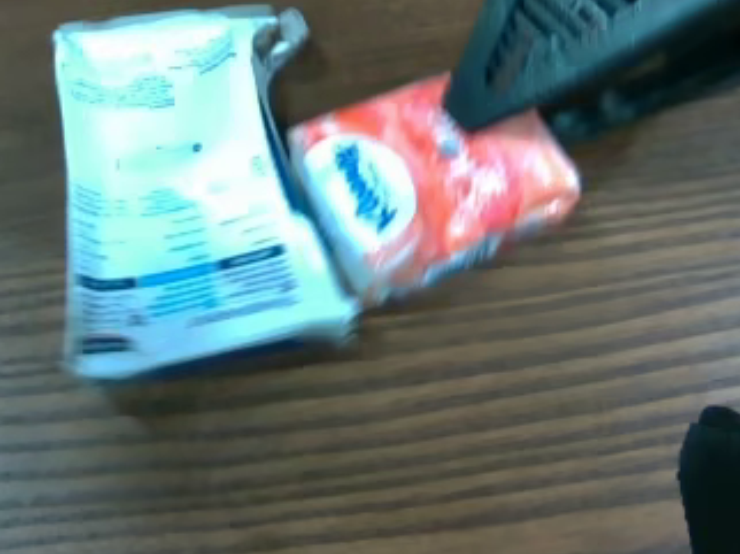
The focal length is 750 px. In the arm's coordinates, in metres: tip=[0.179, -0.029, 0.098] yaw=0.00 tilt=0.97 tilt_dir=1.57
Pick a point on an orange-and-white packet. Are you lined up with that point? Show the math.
Orange-and-white packet: at (428, 194)
Where the gripper would land if it went straight down: (295, 534)
Gap right in the picture: about 0.036 m
Gap up in the picture: about 0.087 m
Picture right, in the arm's axes = (cos(yaw), sin(yaw)) = (cos(0.00), sin(0.00)) = (1.000, 0.000)
Picture up, in the arm's axes = (-sin(yaw), cos(yaw)) = (0.000, 1.000)
Move = gap right * picture right + gap up * picture up = 0.036 * (1.000, 0.000) + 0.087 * (0.000, 1.000) = (0.036, 0.087) m
New position = tip + move = (0.179, -0.029) + (0.036, 0.087) = (0.215, 0.058) m
Length of the move = sqrt(0.036^2 + 0.087^2) = 0.094 m
Lined up (within 0.02 m)? 0.094 >= 0.02, so no
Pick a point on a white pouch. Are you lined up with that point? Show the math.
White pouch: at (203, 281)
Where the gripper would land if it went straight down: (295, 534)
Gap right in the picture: about -0.026 m
Gap up in the picture: about 0.061 m
Picture right, in the arm's axes = (cos(yaw), sin(yaw)) = (cos(0.00), sin(0.00)) = (1.000, 0.000)
Picture up, in the arm's axes = (-sin(yaw), cos(yaw)) = (0.000, 1.000)
Move = gap right * picture right + gap up * picture up = -0.026 * (1.000, 0.000) + 0.061 * (0.000, 1.000) = (-0.026, 0.061) m
New position = tip + move = (0.179, -0.029) + (-0.026, 0.061) = (0.153, 0.032) m
Length of the move = sqrt((-0.026)^2 + 0.061^2) = 0.066 m
Lined up (within 0.02 m)? 0.066 >= 0.02, so no
